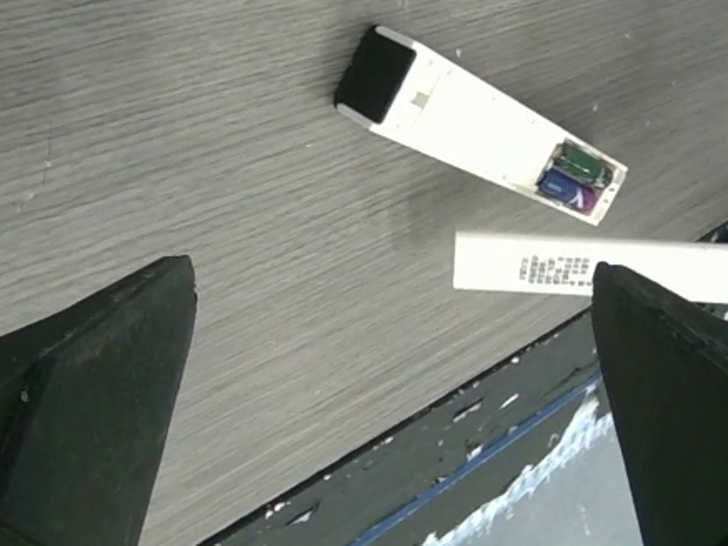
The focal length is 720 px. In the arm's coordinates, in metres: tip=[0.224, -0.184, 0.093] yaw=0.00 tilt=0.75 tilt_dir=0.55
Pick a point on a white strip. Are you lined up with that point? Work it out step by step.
White strip: at (508, 263)
Going straight down, the gripper lands at: (212, 140)
Offset right in the picture ≈ 0.087 m
Offset up in the picture ≈ -0.061 m
Picture right, in the arm's axes = (cos(yaw), sin(yaw)) = (cos(0.00), sin(0.00)) = (1.000, 0.000)
Picture up, in the arm's axes = (-sin(yaw), cos(yaw)) = (0.000, 1.000)
Move = offset right × picture right + offset up × picture up = 0.087 × (1.000, 0.000) + (-0.061) × (0.000, 1.000) = (0.087, -0.061) m
Goal = tip + move = (0.224, -0.184) + (0.087, -0.061) = (0.311, -0.245) m
Distance to move = √(0.087² + (-0.061)²) = 0.106 m
Lined up (within 0.02 m)? 0.106 ≥ 0.02, so no
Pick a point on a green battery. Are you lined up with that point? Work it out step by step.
Green battery: at (582, 165)
Going straight down, the gripper lands at: (212, 140)
Offset right in the picture ≈ 0.144 m
Offset up in the picture ≈ -0.047 m
Picture right, in the arm's axes = (cos(yaw), sin(yaw)) = (cos(0.00), sin(0.00)) = (1.000, 0.000)
Picture up, in the arm's axes = (-sin(yaw), cos(yaw)) = (0.000, 1.000)
Move = offset right × picture right + offset up × picture up = 0.144 × (1.000, 0.000) + (-0.047) × (0.000, 1.000) = (0.144, -0.047) m
Goal = tip + move = (0.224, -0.184) + (0.144, -0.047) = (0.368, -0.231) m
Distance to move = √(0.144² + (-0.047)²) = 0.151 m
Lined up (within 0.02 m)? 0.151 ≥ 0.02, so no
